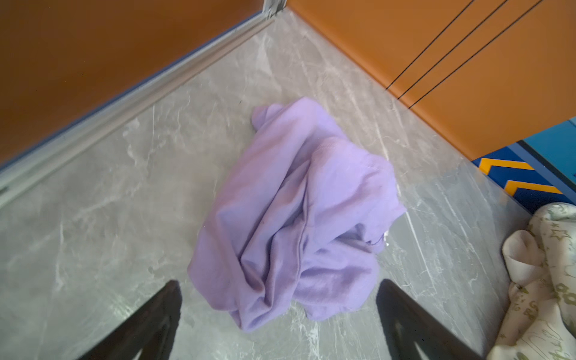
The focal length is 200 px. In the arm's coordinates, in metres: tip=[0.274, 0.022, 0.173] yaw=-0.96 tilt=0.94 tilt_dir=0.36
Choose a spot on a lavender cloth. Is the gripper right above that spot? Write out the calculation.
Lavender cloth: pixel (307, 206)
Going straight down, the gripper lands at: (249, 287)
Gap right in the picture ≈ 0.055 m
Gap up in the picture ≈ 0.066 m
Picture right, in the arm's axes = (cos(yaw), sin(yaw)) = (cos(-0.96), sin(-0.96)) = (0.574, -0.819)
Picture up, in the arm's axes = (-sin(yaw), cos(yaw)) = (0.819, 0.574)
Move = gap right * picture right + gap up * picture up = 0.055 * (0.574, -0.819) + 0.066 * (0.819, 0.574) = (0.086, -0.007) m
Target = tip + move = (0.274, 0.022) + (0.086, -0.007) = (0.360, 0.015) m
Length of the move = sqrt(0.086^2 + (-0.007)^2) = 0.086 m
Lined up (within 0.02 m)? 0.086 >= 0.02, so no
